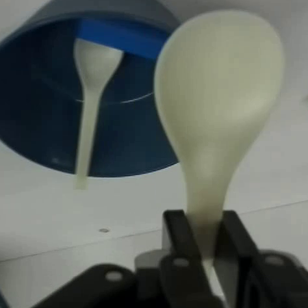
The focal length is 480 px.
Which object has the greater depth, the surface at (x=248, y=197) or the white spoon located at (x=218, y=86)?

the surface at (x=248, y=197)

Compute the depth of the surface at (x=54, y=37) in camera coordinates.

35.4 centimetres

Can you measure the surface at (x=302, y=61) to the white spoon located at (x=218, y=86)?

24.6 centimetres

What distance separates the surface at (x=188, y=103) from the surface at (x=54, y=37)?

21.1 centimetres

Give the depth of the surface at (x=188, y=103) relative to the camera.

17.5 centimetres

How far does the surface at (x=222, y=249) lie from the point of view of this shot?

15.6 centimetres

